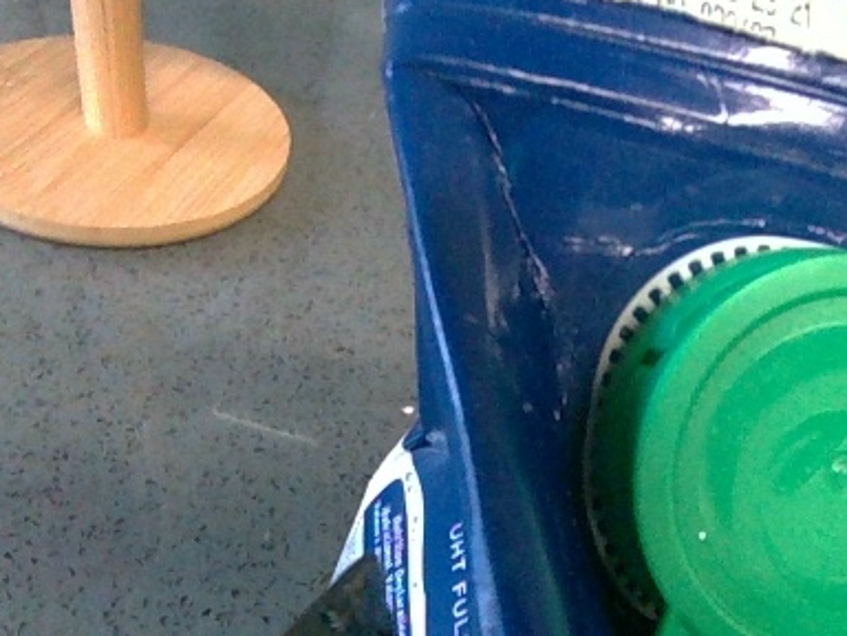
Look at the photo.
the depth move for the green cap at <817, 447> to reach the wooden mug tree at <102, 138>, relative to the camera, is farther
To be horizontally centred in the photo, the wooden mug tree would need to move right.
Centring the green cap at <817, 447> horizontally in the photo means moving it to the left.
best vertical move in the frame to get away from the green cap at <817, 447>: down
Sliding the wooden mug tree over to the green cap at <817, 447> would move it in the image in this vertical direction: down.
